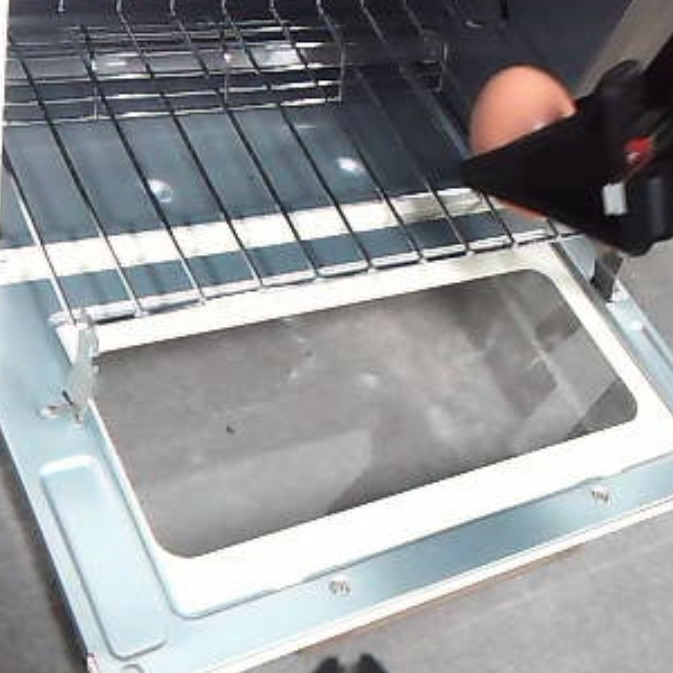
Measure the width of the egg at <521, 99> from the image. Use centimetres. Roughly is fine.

4

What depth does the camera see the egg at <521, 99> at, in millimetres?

424

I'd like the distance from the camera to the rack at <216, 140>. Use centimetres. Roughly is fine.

48

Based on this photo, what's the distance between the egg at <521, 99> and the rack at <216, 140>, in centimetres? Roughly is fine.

15

